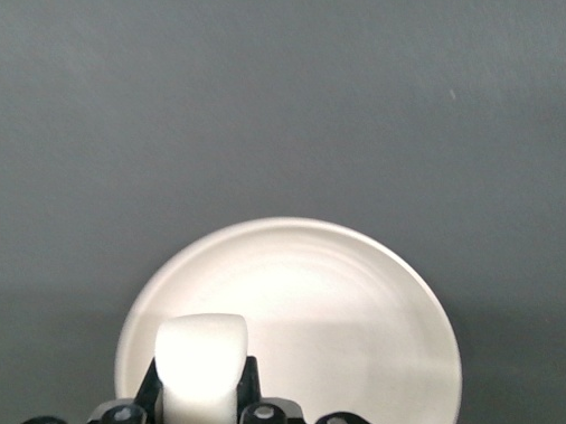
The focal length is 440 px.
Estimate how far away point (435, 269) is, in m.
0.263
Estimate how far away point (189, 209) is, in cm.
26.6
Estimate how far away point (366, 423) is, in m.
0.112
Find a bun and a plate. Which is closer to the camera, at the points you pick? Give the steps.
Bun: pixel (200, 383), depth ≈ 13.0 cm
Plate: pixel (341, 321), depth ≈ 26.6 cm
Comparison: 13.0 < 26.6
Answer: bun
